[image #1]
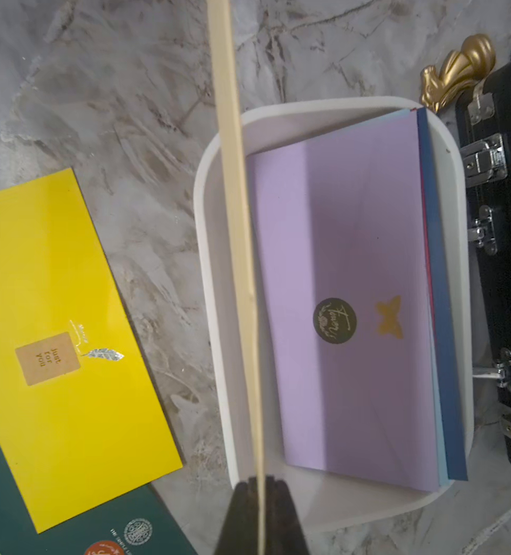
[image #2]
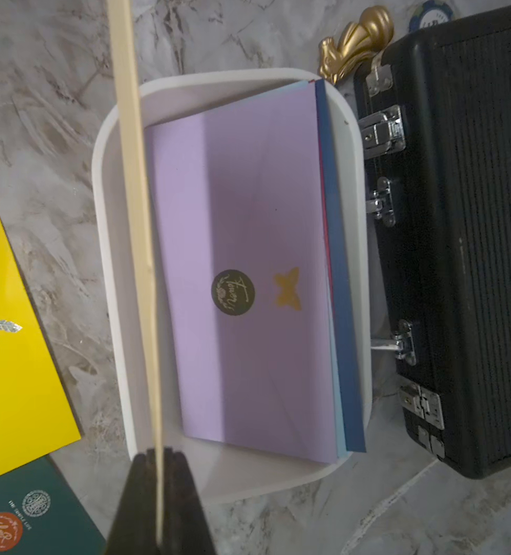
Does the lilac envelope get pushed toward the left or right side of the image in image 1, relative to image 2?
right
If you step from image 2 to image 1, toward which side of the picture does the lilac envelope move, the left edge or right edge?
right edge
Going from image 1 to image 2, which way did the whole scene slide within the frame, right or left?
left
